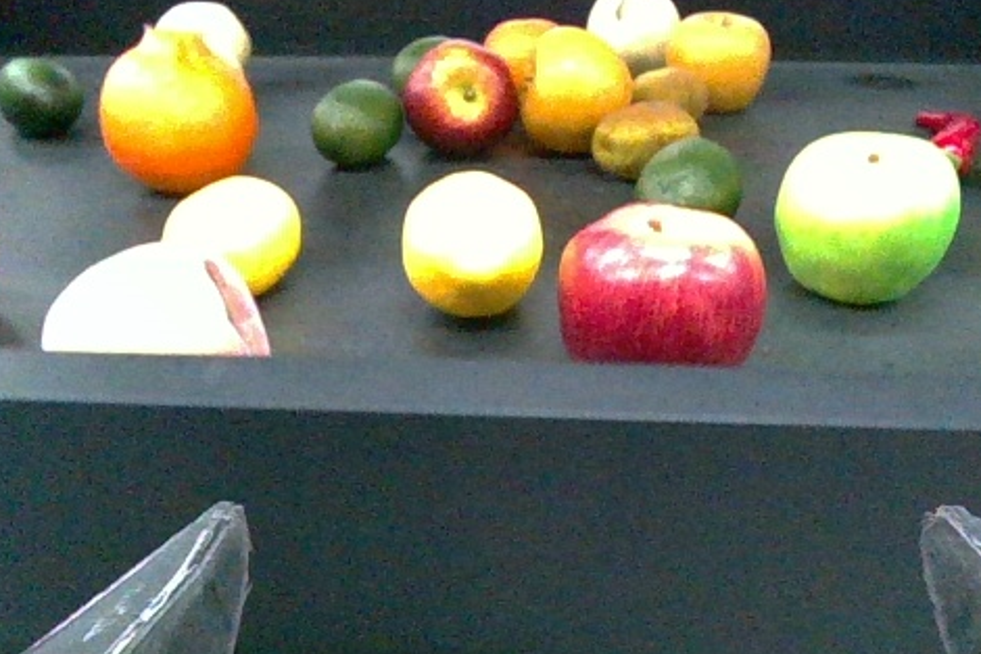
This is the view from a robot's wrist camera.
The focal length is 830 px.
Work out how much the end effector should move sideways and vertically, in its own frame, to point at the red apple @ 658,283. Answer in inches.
The alignment correction needed for the red apple @ 658,283 in the gripper's frame is 1.8 inches right and 2.4 inches down.

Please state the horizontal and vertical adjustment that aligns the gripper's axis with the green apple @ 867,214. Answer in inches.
The gripper should go 6.1 inches right and 2.6 inches down.

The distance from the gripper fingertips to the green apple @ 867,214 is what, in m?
Around 0.332 meters to the green apple @ 867,214.

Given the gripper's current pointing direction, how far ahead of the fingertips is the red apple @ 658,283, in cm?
19.9 centimeters along the approach axis.

